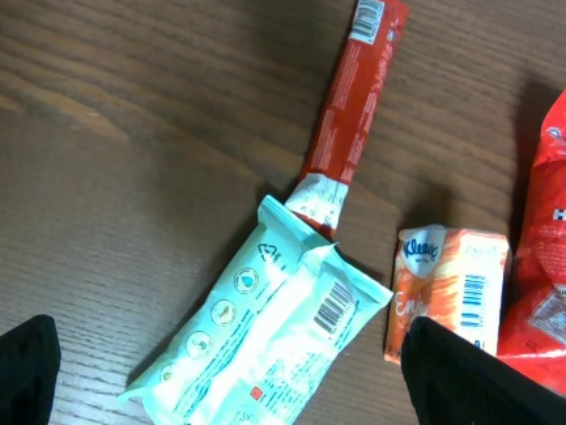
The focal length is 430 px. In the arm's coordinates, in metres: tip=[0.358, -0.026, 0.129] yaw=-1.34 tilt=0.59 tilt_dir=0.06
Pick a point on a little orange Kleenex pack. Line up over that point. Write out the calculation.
Little orange Kleenex pack: at (447, 288)
Going straight down, the gripper lands at: (197, 283)
Error right in the picture ≈ 0.113 m
Error up in the picture ≈ 0.001 m
Picture right, in the arm's axes = (cos(yaw), sin(yaw)) = (cos(-1.34), sin(-1.34)) = (0.229, -0.973)
Picture up, in the arm's axes = (-sin(yaw), cos(yaw)) = (0.973, 0.229)
Move = error right * picture right + error up * picture up = 0.113 * (0.229, -0.973) + 0.001 * (0.973, 0.229) = (0.027, -0.110) m
Target = tip + move = (0.358, -0.026) + (0.027, -0.110) = (0.385, -0.136) m
Length of the move = sqrt(0.027^2 + (-0.110)^2) = 0.113 m
Lined up before moving (within 0.02 m)? 0.113 >= 0.02, so no
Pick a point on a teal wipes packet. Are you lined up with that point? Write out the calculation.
Teal wipes packet: at (263, 314)
Going straight down, the gripper lands at: (197, 283)
Error right in the picture ≈ 0.032 m
Error up in the picture ≈ -0.013 m
Picture right, in the arm's axes = (cos(yaw), sin(yaw)) = (cos(-1.34), sin(-1.34)) = (0.229, -0.973)
Picture up, in the arm's axes = (-sin(yaw), cos(yaw)) = (0.973, 0.229)
Move = error right * picture right + error up * picture up = 0.032 * (0.229, -0.973) + (-0.013) * (0.973, 0.229) = (-0.005, -0.034) m
Target = tip + move = (0.358, -0.026) + (-0.005, -0.034) = (0.353, -0.060) m
Length of the move = sqrt((-0.005)^2 + (-0.034)^2) = 0.034 m
Lined up (within 0.02 m)? 0.034 >= 0.02, so no
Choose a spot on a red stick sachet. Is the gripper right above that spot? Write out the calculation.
Red stick sachet: at (345, 98)
Going straight down, the gripper lands at: (197, 283)
Error right in the picture ≈ 0.082 m
Error up in the picture ≈ 0.103 m
Picture right, in the arm's axes = (cos(yaw), sin(yaw)) = (cos(-1.34), sin(-1.34)) = (0.229, -0.973)
Picture up, in the arm's axes = (-sin(yaw), cos(yaw)) = (0.973, 0.229)
Move = error right * picture right + error up * picture up = 0.082 * (0.229, -0.973) + 0.103 * (0.973, 0.229) = (0.119, -0.056) m
Target = tip + move = (0.358, -0.026) + (0.119, -0.056) = (0.477, -0.082) m
Length of the move = sqrt(0.119^2 + (-0.056)^2) = 0.132 m
Lined up (within 0.02 m)? 0.132 >= 0.02, so no
